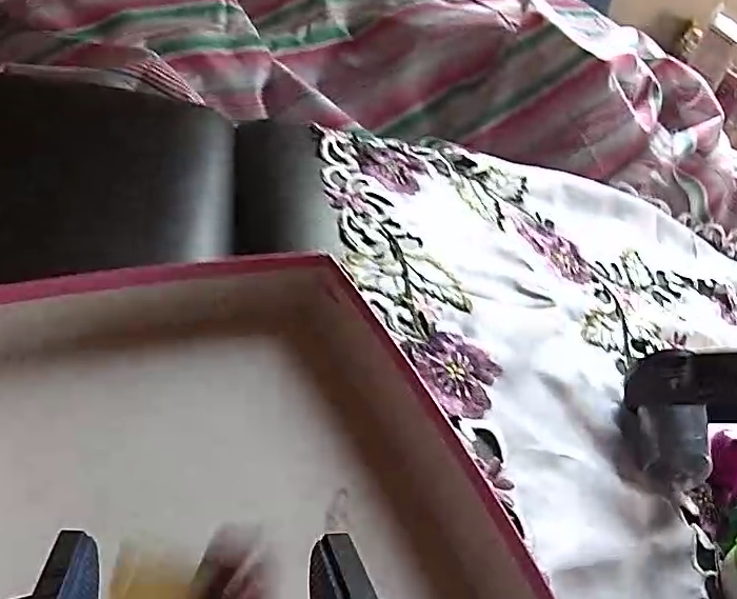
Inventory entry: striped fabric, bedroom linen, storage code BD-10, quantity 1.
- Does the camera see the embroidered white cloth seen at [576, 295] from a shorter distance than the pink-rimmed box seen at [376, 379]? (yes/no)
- No.
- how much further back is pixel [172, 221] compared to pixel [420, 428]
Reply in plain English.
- The range offset of pixel [172, 221] beyond pixel [420, 428] is 8.6 centimeters.
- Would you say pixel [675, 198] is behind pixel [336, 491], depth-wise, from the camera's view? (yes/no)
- Yes.
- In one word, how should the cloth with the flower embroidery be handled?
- Gently
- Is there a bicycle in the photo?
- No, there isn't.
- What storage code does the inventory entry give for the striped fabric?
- The storage code for the striped fabric is BD-10.
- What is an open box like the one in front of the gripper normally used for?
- Holding or storing things
